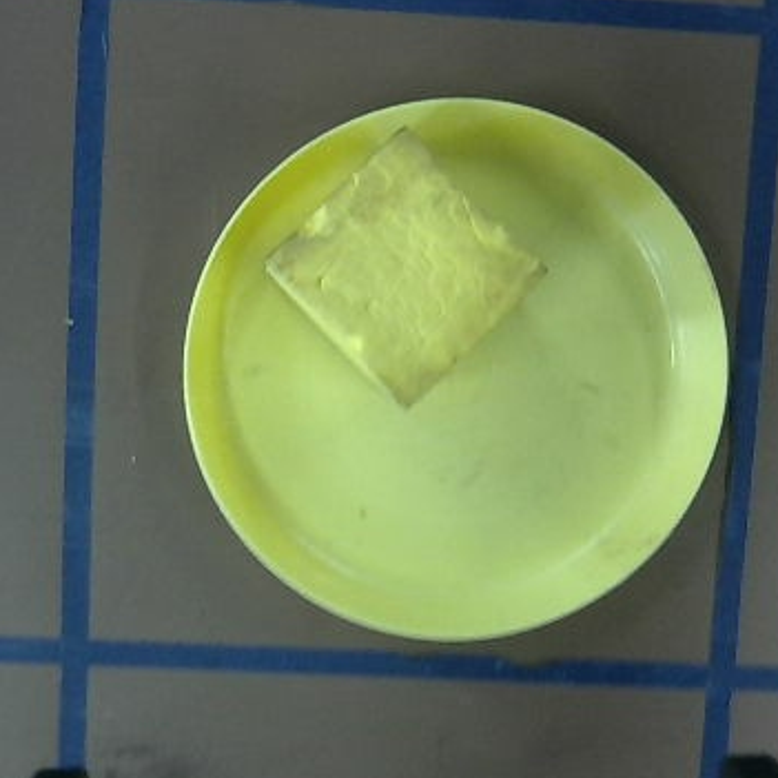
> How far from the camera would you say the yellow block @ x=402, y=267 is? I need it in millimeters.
About 332 millimeters from the camera.
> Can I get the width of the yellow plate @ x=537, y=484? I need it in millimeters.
Approximately 184 millimeters.
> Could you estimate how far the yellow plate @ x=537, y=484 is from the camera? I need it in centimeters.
About 36.2 centimeters.
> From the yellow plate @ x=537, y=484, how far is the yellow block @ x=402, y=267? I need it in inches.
roughly 3.7 inches
